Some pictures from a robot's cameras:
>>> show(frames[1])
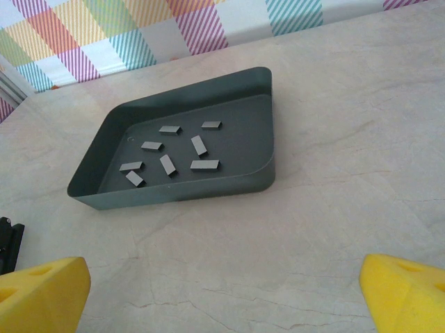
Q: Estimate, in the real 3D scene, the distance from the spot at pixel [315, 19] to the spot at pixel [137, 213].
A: Approximately 43 cm.
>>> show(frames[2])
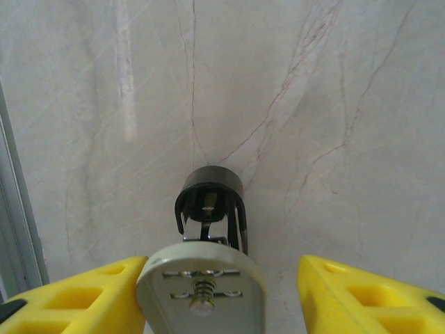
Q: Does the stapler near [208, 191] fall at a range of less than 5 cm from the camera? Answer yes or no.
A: No.
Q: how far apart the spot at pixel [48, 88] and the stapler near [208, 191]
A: Approximately 9 cm.
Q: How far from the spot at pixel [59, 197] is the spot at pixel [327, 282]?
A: Approximately 14 cm.
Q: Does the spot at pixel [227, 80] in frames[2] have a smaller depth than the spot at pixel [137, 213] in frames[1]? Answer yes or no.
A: Yes.
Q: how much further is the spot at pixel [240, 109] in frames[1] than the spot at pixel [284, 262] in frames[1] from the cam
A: Approximately 15 cm.
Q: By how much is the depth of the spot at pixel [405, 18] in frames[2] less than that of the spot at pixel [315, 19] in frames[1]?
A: 36 cm.
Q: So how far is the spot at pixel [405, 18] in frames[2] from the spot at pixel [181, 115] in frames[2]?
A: Approximately 10 cm.
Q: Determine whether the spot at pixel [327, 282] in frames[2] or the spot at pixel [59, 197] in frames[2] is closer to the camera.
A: The spot at pixel [327, 282] in frames[2].
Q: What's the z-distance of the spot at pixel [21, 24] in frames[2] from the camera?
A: Approximately 12 cm.
